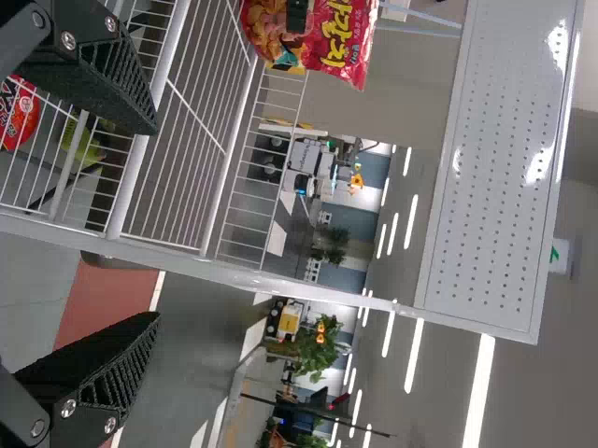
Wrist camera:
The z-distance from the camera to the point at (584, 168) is 212.7 cm.
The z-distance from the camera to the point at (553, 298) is 247.0 cm.
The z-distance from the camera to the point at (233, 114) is 61.6 cm.
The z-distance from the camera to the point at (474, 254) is 57.1 cm.
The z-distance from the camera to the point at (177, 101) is 42.3 cm.
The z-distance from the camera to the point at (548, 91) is 60.4 cm.
